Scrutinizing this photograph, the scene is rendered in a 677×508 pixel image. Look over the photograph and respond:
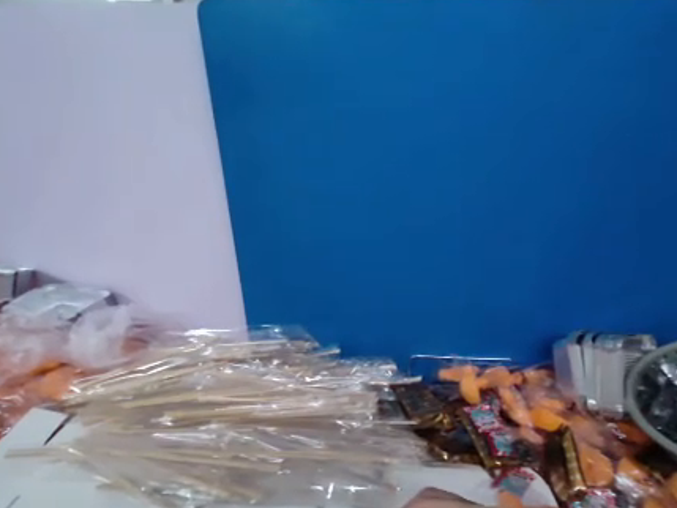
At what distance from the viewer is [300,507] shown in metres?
0.439

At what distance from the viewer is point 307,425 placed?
1.751 feet

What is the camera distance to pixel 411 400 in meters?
0.626

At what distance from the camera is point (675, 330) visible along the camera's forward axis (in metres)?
0.606

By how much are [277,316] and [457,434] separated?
30.4 cm

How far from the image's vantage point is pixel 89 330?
0.625 m

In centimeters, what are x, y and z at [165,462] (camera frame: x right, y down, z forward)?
(-17.7, 28.5, 49.0)

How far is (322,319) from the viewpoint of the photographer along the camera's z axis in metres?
0.667

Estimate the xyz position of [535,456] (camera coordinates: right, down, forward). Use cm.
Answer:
(22.2, 30.3, 51.9)

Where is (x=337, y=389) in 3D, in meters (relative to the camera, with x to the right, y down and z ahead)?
(-0.001, 0.220, 0.584)

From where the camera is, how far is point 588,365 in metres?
0.551

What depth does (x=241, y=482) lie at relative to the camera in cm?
45.6

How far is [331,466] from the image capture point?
1.593 feet
